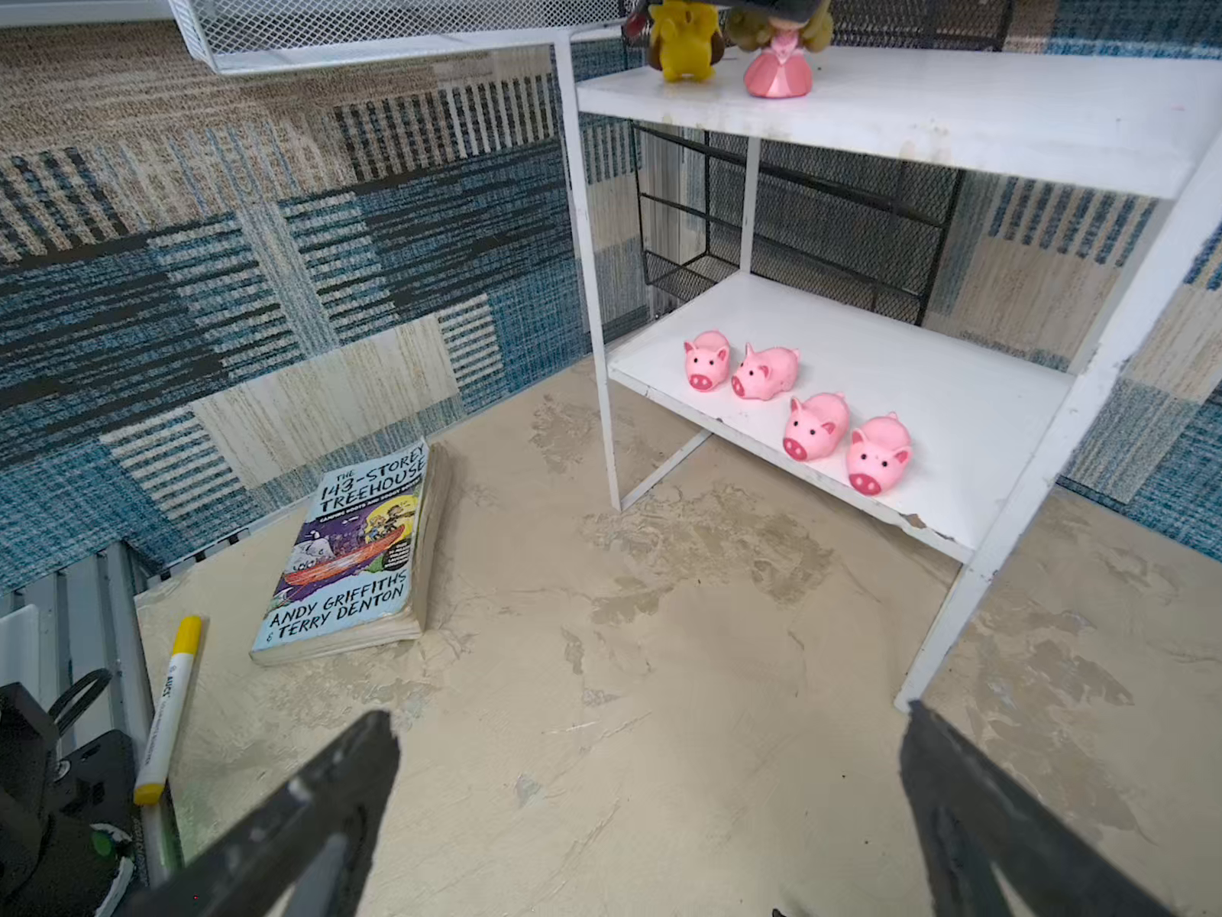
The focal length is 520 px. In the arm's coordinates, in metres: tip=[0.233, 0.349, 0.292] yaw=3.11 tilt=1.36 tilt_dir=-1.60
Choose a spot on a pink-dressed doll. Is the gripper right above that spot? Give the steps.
Pink-dressed doll: at (777, 59)
Going straight down, the gripper lands: below the image
Offset right in the image: about 0.064 m
Offset up in the image: about 0.243 m
Image right, in the arm's axes = (cos(yaw), sin(yaw)) = (cos(3.11), sin(3.11)) = (-1.000, 0.032)
Image up, in the arm's axes = (-sin(yaw), cos(yaw)) = (-0.032, -1.000)
Move = offset right * image right + offset up * image up = 0.064 * (-1.000, 0.032) + 0.243 * (-0.032, -1.000) = (-0.072, -0.241) m
Goal = tip + move = (0.233, 0.349) + (-0.072, -0.241) = (0.161, 0.108) m
Distance to move = sqrt((-0.072)^2 + (-0.241)^2) = 0.252 m
Lined up (within 0.02 m)? 0.252 >= 0.02, so no
